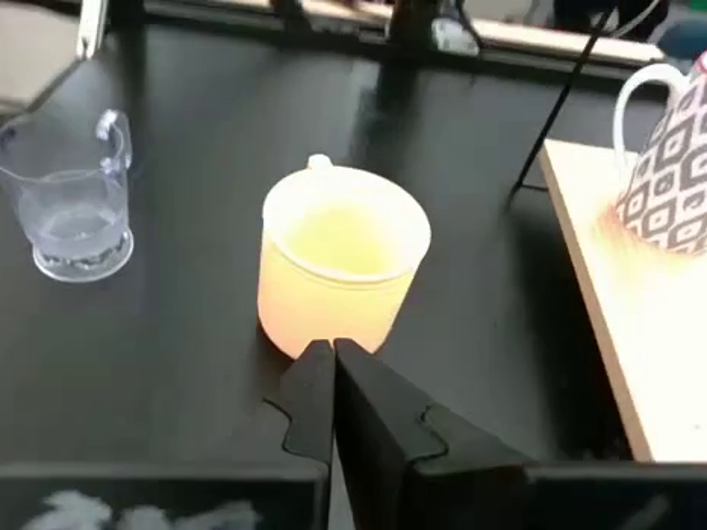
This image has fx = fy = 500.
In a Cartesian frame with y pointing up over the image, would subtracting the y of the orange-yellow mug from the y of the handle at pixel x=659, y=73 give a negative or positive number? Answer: Positive
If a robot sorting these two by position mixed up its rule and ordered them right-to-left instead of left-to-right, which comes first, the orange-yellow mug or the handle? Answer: The handle
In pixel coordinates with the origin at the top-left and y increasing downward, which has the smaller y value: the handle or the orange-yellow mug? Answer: The handle
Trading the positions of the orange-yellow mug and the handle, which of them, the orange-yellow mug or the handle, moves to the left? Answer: The handle
